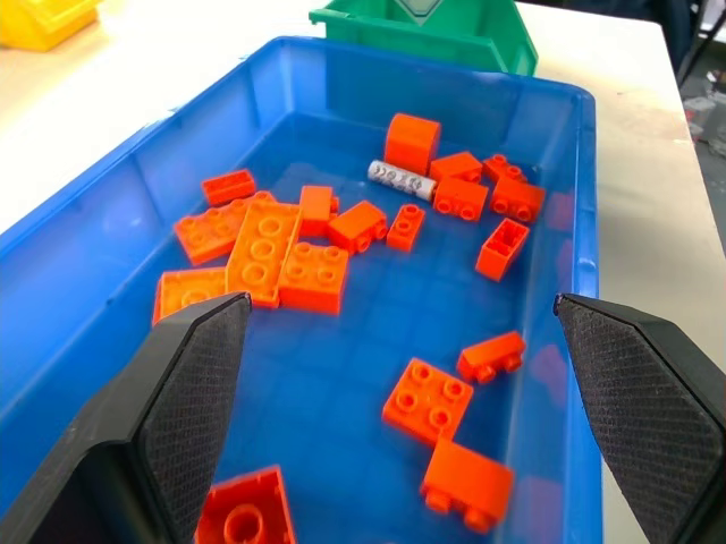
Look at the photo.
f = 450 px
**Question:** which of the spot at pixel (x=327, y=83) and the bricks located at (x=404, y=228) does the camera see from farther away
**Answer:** Looks like the spot at pixel (x=327, y=83).

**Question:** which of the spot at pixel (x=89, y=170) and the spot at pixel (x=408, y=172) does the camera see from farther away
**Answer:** Looks like the spot at pixel (x=408, y=172).

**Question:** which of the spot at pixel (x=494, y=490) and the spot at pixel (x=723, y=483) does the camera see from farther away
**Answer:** Looks like the spot at pixel (x=494, y=490).

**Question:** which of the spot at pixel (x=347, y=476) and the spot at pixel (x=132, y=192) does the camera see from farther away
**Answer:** Looks like the spot at pixel (x=132, y=192).

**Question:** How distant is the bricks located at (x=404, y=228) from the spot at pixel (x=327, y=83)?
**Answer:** Roughly 5.8 inches.

